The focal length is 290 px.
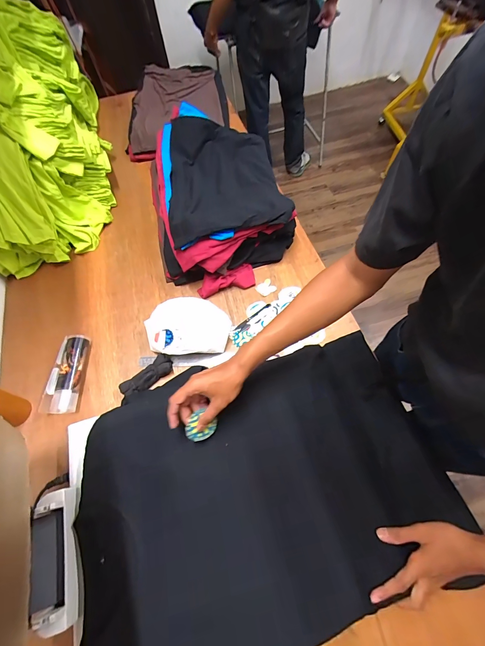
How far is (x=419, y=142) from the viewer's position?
0.264 metres

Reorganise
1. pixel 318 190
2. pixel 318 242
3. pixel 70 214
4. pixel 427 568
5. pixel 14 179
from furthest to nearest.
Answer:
pixel 318 190
pixel 318 242
pixel 70 214
pixel 14 179
pixel 427 568

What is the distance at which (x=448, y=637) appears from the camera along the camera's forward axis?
47.2 cm

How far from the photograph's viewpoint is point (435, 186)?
262 mm

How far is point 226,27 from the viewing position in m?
1.507

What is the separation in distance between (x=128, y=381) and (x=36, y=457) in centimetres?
24.9

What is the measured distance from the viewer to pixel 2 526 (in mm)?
434

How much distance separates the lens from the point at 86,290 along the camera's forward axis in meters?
0.826

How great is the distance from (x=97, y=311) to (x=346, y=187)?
203.1cm

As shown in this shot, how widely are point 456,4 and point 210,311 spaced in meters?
2.005

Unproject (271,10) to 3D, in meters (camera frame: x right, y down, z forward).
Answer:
(0.133, -1.429, 1.314)

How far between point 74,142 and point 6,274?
421mm

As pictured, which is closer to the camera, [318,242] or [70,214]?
[70,214]

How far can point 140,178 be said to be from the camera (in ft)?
3.490

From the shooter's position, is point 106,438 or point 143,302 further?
point 143,302

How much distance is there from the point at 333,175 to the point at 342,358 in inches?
77.57

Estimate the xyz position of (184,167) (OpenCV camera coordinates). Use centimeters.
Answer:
(-18.0, -48.8, 90.0)

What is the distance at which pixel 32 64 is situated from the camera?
862mm

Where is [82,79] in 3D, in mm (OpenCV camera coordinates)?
(-627, -954, 1128)

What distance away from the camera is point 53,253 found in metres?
0.827

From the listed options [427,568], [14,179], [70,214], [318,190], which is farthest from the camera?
[318,190]

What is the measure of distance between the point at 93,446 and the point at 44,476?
206 millimetres

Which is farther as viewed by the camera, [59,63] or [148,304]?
[59,63]
